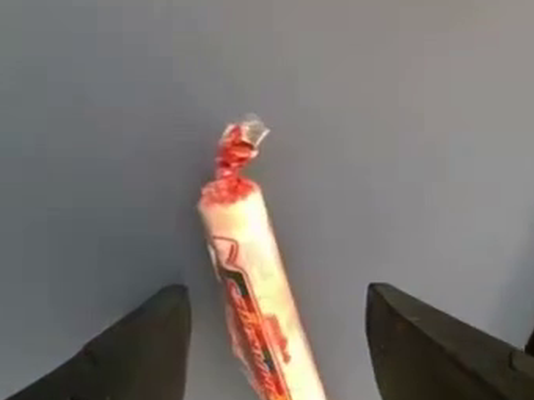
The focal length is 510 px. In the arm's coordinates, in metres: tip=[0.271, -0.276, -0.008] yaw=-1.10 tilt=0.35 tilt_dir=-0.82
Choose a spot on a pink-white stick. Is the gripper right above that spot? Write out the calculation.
Pink-white stick: at (263, 305)
Where the gripper would land: (275, 302)
Gap right in the picture ≈ -0.007 m
Gap up in the picture ≈ 0.005 m
Picture right, in the arm's axes = (cos(yaw), sin(yaw)) = (cos(-1.10), sin(-1.10)) = (0.454, -0.891)
Picture up, in the arm's axes = (-sin(yaw), cos(yaw)) = (0.891, 0.454)
Move = gap right · picture right + gap up · picture up = -0.007 · (0.454, -0.891) + 0.005 · (0.891, 0.454) = (0.001, 0.009) m
Target = tip + move = (0.271, -0.276) + (0.001, 0.009) = (0.272, -0.267) m
Length of the move = √(0.001² + 0.009²) = 0.009 m
Lined up (within 0.02 m)? 0.009 < 0.02, so yes
